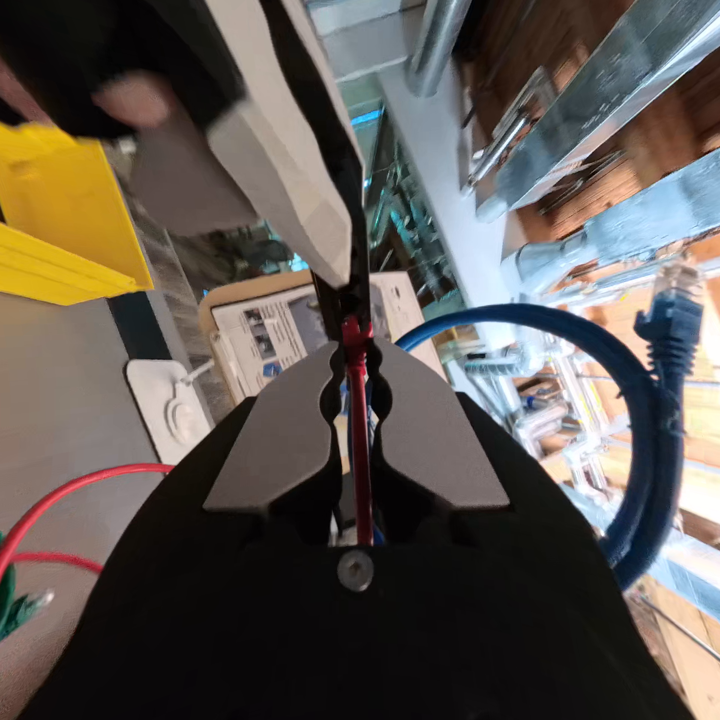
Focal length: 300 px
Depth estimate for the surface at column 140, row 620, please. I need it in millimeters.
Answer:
45 millimeters or so.
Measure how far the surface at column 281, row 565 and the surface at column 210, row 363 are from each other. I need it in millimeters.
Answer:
483 millimeters or so.
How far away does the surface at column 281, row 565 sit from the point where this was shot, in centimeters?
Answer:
Its depth is about 5.1 centimeters.
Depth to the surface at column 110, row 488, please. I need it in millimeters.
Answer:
Depth: 336 millimeters.
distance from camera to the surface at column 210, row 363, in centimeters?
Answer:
Maybe 47.9 centimeters.
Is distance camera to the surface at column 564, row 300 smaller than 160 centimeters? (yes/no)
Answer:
no
